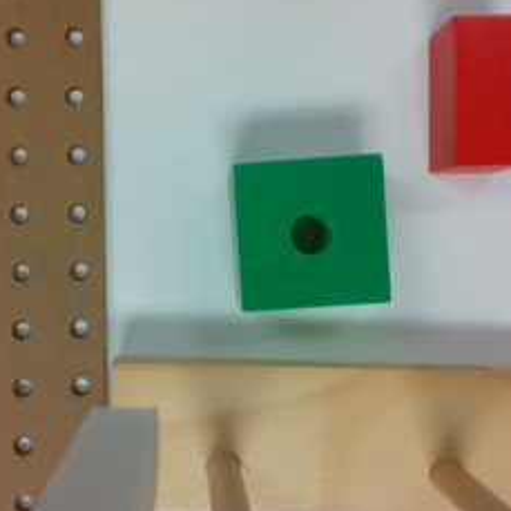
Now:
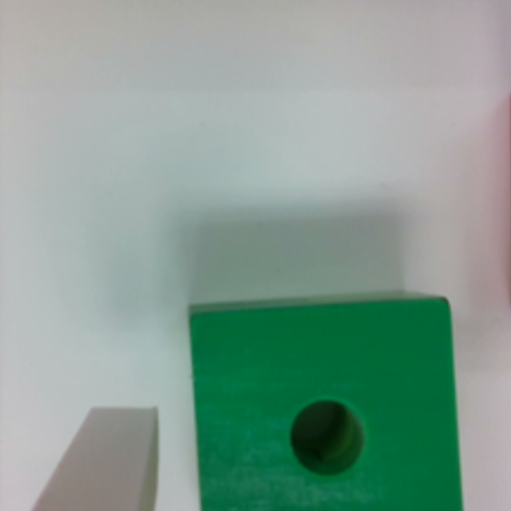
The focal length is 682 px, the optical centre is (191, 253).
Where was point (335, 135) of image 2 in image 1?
[319, 65]
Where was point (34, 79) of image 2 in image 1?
[133, 32]
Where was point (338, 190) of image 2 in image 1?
[321, 99]
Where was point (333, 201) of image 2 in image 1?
[318, 106]
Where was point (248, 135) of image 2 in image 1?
[265, 65]
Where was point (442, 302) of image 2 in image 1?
[379, 156]
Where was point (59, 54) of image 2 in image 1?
[148, 16]
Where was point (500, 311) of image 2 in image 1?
[421, 173]
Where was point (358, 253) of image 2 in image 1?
[333, 138]
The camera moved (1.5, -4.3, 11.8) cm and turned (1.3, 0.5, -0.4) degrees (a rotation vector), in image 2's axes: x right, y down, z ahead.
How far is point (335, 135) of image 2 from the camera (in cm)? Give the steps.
Same point in image 1: (319, 65)
Lens distortion: small
Without the rotation = (319, 65) rotated by (-1.3, -0.5, 0.4) degrees = (313, 83)
Shift in y = 83 - 135 = -52 px
Pixels from centre = 83 - 253 = -170 px
Depth = (focal length * move down - pixels from centre * move ahead) / shift = (682 * (-4.3) - (-170) * 11.8) / (-52) = (-2932.6 - (-2006)) / (-52) = -926.6 / (-52) = 17.8 cm
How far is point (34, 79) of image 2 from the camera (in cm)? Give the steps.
Same point in image 1: (133, 32)
Lens distortion: small
Without the rotation = (133, 32) rotated by (-1.3, -0.5, 0.4) degrees = (129, 48)
Shift in x = 129 - 34 = 95 px
Pixels from centre = 129 - 191 = -62 px
Depth = (focal length * move right - pixels from centre * move ahead) / shift = (682 * 1.5 - (-62) * 11.8) / 95 = (1023 - (-731.6)) / 95 = 1754.6 / 95 = 18.5 cm
